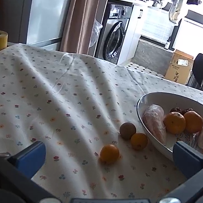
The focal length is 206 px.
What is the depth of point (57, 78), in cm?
42.7
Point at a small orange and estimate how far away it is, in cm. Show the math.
Position in the image: (109, 154)
Opposite edges: (106, 165), (113, 145)
Span in the image = sqrt((113 - 106)^2 + (165 - 145)^2) = 21 px
True span ≈ 2.8 cm
Distance = focal length * true span / span in the image = 206 * 2.8 / 21 = 27.5 cm
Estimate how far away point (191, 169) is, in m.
0.107
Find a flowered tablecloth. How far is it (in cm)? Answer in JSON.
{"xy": [8, 103], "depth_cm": 30.4}
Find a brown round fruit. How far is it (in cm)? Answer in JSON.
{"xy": [128, 130], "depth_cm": 30.6}
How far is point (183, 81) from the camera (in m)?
2.456
